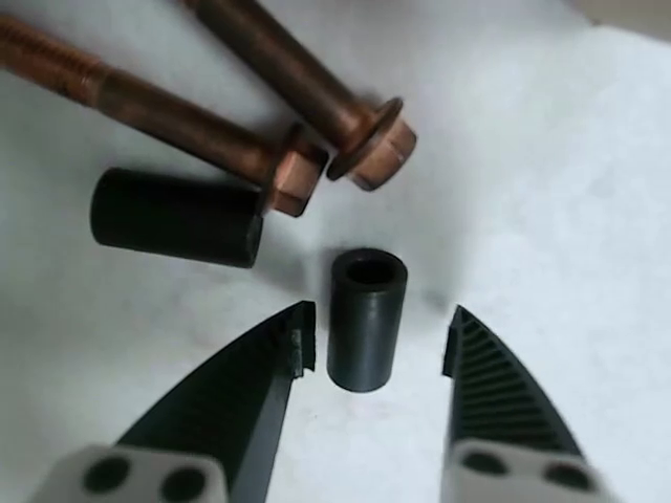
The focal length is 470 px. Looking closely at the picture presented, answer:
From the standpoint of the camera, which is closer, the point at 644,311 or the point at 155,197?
the point at 155,197

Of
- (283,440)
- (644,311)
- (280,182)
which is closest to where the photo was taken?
(280,182)

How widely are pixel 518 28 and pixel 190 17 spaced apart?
61 mm

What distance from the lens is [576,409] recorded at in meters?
0.140

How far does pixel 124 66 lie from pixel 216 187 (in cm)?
2.9

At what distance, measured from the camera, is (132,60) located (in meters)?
0.094

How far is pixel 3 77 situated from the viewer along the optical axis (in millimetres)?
97

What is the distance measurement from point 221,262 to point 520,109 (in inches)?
2.72

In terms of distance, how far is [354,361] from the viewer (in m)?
0.118

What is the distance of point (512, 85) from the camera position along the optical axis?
0.092 m

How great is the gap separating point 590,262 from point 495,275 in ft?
0.071

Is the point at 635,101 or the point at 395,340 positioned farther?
the point at 395,340

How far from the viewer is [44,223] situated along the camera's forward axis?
0.384 feet

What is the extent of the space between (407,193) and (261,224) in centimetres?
3.3

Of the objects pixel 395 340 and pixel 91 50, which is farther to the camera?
pixel 395 340

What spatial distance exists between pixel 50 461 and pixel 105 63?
6.13 inches

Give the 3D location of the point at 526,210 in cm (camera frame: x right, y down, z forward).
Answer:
(4.1, -0.9, 10.6)

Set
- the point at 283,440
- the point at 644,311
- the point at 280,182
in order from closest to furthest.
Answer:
the point at 280,182, the point at 644,311, the point at 283,440

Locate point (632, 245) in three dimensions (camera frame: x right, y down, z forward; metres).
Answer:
(0.066, -0.001, 0.109)

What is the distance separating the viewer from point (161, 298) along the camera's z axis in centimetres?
12.7

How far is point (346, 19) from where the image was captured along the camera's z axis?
8.7cm

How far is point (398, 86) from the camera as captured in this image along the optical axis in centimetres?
9.3

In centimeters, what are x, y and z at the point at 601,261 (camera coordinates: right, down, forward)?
(6.0, 0.2, 11.2)
